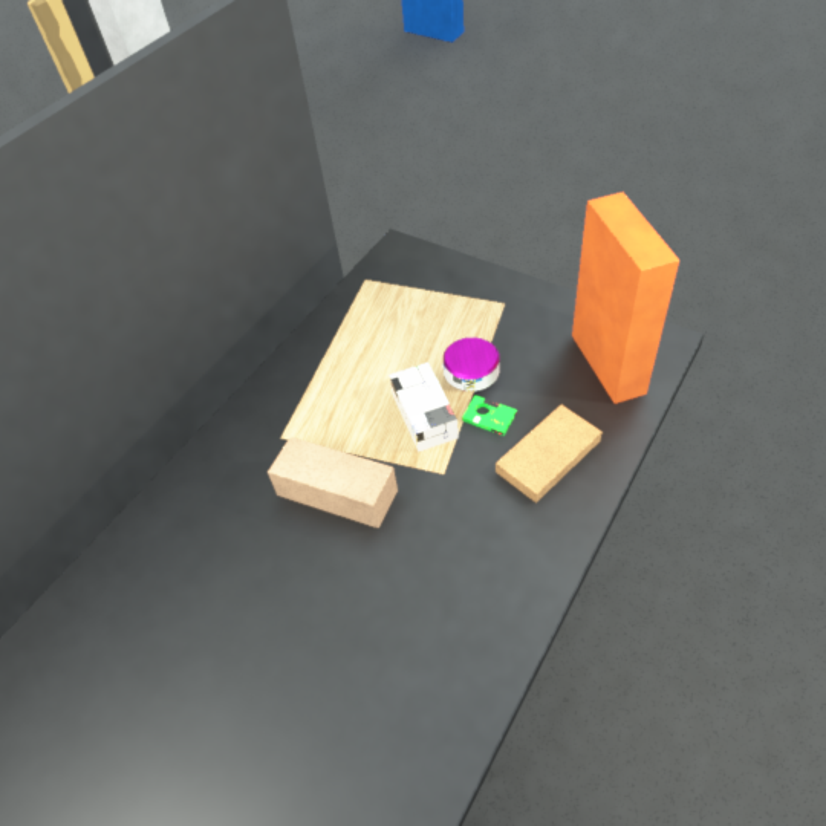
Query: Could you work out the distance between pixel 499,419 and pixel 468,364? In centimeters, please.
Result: 9.7 cm
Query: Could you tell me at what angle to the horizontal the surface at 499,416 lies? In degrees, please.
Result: 0 deg
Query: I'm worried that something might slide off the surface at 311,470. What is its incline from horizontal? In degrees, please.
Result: 0 deg
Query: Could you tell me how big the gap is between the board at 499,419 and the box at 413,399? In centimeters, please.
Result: 1.7 cm
